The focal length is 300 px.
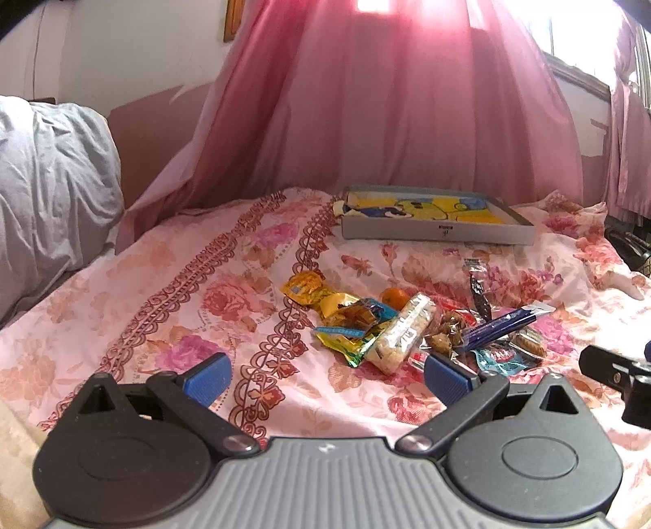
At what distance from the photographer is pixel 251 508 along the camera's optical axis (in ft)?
0.134

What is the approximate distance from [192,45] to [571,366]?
1218 millimetres

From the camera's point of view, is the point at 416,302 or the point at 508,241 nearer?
the point at 416,302

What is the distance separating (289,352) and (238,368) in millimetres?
70

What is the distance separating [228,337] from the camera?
1.019 feet

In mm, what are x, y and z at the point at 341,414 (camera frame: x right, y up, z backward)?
(10, -104, -221)

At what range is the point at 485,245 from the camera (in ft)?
1.511

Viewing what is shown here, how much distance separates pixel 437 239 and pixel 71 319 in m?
0.573

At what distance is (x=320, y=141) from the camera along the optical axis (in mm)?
712

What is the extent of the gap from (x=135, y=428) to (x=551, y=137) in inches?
32.56

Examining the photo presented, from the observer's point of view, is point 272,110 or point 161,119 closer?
point 272,110

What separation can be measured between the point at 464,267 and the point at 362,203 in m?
0.301

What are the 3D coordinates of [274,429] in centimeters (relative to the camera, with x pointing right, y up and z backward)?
(-4.4, -12.0, -22.2)

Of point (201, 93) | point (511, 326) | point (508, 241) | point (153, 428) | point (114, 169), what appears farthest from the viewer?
point (201, 93)

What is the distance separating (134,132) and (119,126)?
0.095 meters

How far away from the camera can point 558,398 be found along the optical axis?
0.072 meters

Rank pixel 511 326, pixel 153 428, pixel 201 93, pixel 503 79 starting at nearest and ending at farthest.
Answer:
pixel 153 428
pixel 511 326
pixel 503 79
pixel 201 93

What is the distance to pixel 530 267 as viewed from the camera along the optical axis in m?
0.442

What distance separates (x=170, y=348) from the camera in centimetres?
28.4

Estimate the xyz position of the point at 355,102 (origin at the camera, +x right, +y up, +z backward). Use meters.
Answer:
(0.073, 0.477, -0.697)

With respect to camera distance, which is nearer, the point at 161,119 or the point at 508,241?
the point at 508,241

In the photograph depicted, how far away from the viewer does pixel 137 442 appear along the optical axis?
5.1cm

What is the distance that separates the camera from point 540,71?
0.447m
